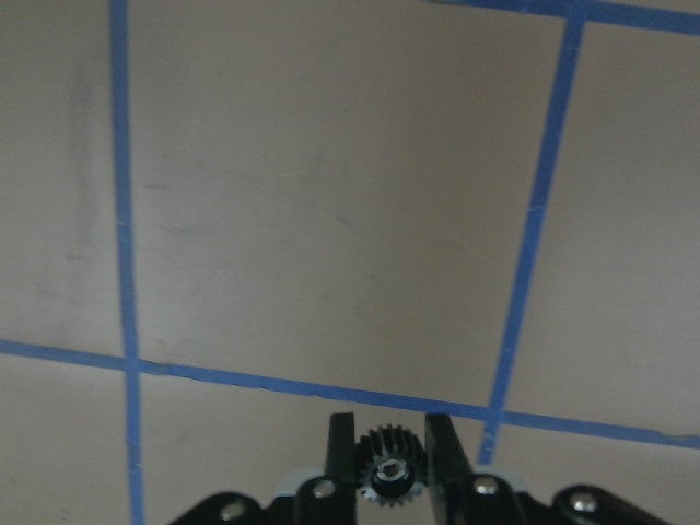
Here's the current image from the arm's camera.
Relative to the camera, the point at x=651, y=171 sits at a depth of 10.9 inches.
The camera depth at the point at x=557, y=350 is 12.3 inches.
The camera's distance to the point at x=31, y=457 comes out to 14.3 inches.
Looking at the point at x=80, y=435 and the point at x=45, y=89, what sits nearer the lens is the point at x=45, y=89.
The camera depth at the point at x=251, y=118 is 11.2 inches.
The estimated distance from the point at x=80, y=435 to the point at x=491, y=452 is 11.1 inches.
